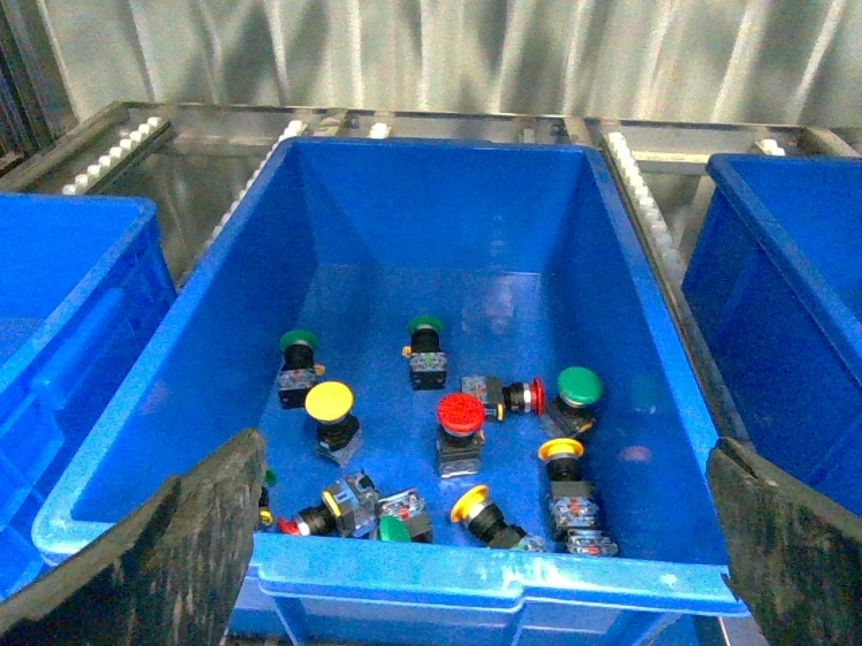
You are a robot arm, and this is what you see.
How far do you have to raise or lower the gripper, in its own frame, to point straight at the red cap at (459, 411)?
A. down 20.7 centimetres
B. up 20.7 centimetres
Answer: A
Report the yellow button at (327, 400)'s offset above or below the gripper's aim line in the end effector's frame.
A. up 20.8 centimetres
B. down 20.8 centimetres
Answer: B
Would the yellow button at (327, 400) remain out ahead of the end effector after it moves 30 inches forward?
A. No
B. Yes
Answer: A
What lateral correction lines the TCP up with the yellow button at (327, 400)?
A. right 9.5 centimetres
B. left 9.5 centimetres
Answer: B
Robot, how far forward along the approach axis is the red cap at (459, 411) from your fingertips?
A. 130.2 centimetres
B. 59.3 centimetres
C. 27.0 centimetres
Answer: C
